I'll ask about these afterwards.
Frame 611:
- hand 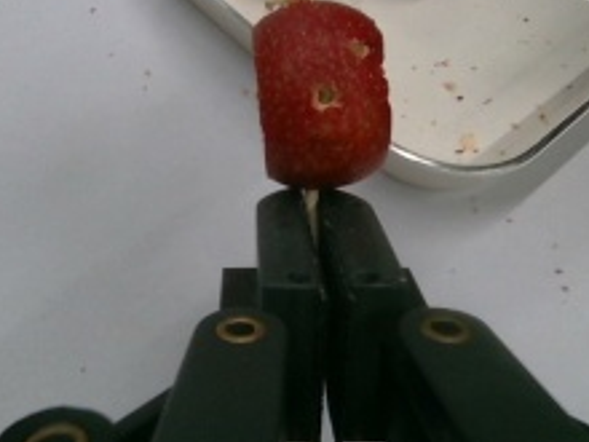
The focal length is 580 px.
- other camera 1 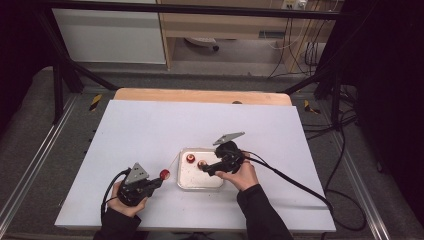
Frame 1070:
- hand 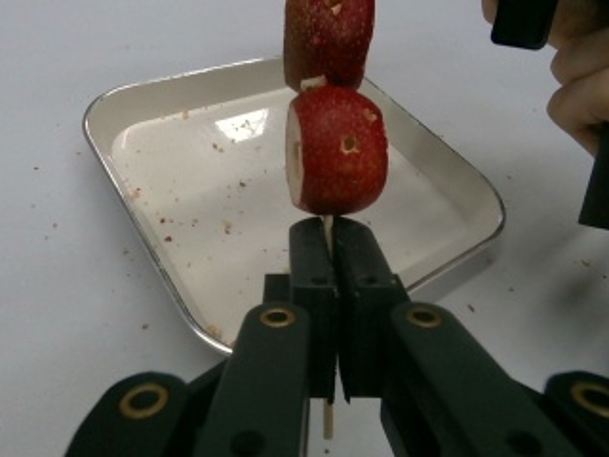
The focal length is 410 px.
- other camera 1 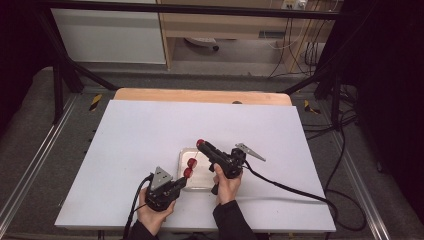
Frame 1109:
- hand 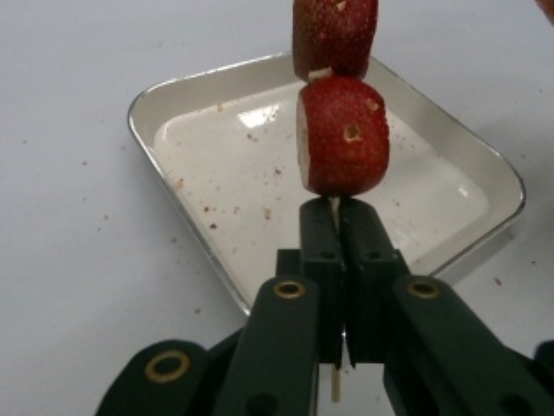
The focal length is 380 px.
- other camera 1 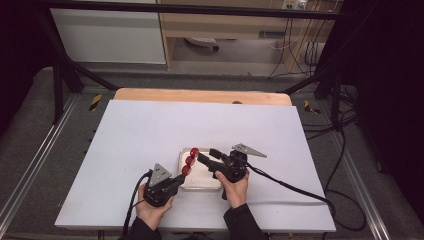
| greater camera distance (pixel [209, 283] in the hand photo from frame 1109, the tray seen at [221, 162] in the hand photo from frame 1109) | the tray seen at [221, 162] in the hand photo from frame 1109 |
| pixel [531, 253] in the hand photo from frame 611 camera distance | 16 centimeters |
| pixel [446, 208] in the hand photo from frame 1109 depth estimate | 18 centimeters |
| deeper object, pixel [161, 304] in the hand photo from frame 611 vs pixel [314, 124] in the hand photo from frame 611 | pixel [161, 304] in the hand photo from frame 611 |
